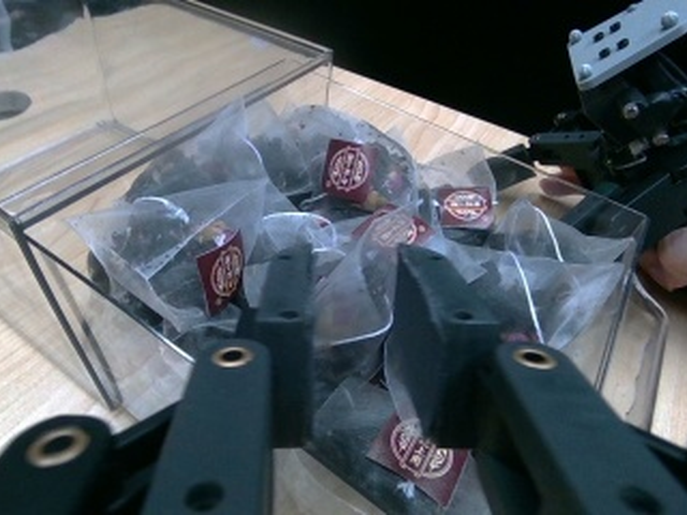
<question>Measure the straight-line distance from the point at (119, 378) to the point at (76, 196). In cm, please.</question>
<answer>About 7.1 centimetres.</answer>
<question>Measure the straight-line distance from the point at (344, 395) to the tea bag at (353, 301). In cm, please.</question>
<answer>About 2.5 centimetres.</answer>
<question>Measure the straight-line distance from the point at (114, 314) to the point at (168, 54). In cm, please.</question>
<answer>About 20.3 centimetres.</answer>
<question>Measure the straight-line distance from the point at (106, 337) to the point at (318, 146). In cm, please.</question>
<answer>About 10.2 centimetres.</answer>
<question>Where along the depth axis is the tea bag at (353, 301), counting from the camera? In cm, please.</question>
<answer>About 13.0 centimetres.</answer>
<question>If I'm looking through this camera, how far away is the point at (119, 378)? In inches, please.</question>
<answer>About 6.4 inches.</answer>
